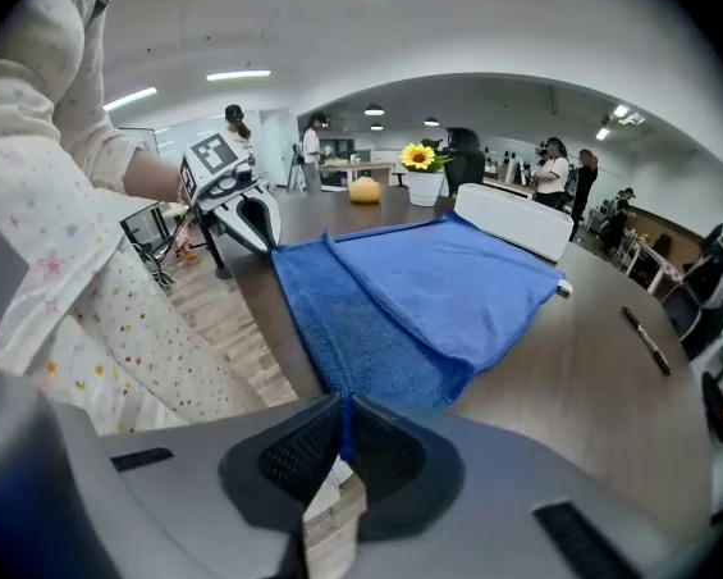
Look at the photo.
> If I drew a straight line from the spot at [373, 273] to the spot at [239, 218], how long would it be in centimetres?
The segment joining the spot at [373, 273] and the spot at [239, 218] has a length of 21 centimeters.
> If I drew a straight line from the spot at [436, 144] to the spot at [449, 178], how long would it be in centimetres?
The segment joining the spot at [436, 144] and the spot at [449, 178] has a length of 133 centimeters.
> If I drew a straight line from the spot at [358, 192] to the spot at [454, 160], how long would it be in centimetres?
The segment joining the spot at [358, 192] and the spot at [454, 160] has a length of 123 centimeters.
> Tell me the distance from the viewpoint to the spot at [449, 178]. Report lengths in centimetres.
Judging by eye, the spot at [449, 178] is 144 centimeters from the camera.
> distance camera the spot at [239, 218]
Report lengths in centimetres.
Along the camera's viewing axis, the spot at [239, 218] is 24 centimeters out.
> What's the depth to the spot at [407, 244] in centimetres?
The depth at the spot at [407, 244] is 32 centimeters.
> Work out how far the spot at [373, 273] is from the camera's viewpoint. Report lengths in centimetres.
From the viewpoint of this photo, the spot at [373, 273] is 24 centimeters away.
